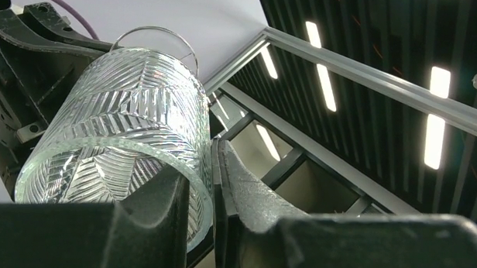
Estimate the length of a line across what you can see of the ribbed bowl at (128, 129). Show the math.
True size ≈ 6.0 cm
Edge pixels: (55, 117), (208, 161)
Size in pixels = √((208 - 55)² + (161 - 117)²) = 159 px
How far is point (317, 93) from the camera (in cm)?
350.5
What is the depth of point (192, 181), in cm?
11.0
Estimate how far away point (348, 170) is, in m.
3.784
